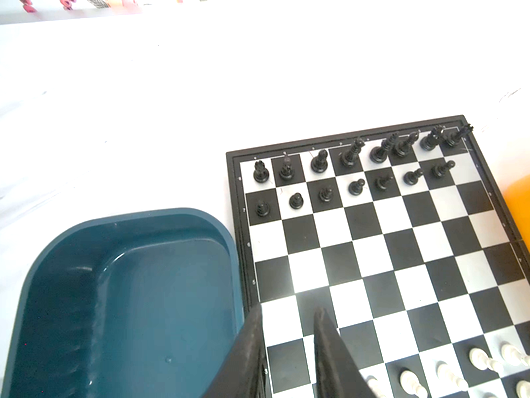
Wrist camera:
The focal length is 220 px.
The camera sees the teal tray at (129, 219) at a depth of 190 millimeters.
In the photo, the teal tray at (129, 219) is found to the left of the gripper.
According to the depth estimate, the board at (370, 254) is 239 millimeters from the camera.
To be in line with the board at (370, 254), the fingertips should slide 89 millimeters right.
